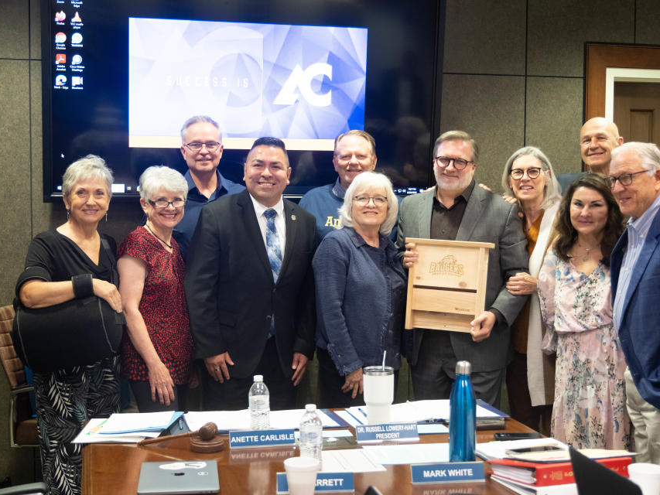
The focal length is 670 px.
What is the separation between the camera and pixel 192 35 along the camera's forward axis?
3930mm

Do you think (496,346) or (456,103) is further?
(456,103)

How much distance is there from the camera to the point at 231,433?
1953mm

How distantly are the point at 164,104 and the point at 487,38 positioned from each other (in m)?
2.16

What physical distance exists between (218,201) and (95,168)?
1.94 feet

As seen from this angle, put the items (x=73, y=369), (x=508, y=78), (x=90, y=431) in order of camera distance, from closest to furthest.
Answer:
(x=90, y=431), (x=73, y=369), (x=508, y=78)

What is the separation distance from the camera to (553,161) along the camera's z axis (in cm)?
454

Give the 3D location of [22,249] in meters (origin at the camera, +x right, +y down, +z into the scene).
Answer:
(-1.84, 0.01, 4.02)

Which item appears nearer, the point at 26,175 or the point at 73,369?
the point at 73,369

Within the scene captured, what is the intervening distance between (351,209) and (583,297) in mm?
1144

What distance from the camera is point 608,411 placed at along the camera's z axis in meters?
2.92

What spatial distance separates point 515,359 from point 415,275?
0.77 metres

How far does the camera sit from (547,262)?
3206 millimetres

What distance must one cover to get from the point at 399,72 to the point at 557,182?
4.08 feet

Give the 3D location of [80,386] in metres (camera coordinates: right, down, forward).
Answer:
(-1.10, 0.61, 2.96)

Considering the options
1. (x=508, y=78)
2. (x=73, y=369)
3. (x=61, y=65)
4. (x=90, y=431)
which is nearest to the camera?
(x=90, y=431)

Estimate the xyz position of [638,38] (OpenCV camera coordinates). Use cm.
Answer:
(212, -144, 457)

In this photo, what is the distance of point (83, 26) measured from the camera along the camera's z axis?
379 cm

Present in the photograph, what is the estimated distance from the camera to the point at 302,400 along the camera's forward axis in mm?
4135

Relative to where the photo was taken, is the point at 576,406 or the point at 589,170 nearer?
the point at 576,406

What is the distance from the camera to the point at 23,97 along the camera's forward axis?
13.0ft

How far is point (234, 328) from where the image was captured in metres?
3.22

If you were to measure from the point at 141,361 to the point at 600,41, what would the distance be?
3632mm
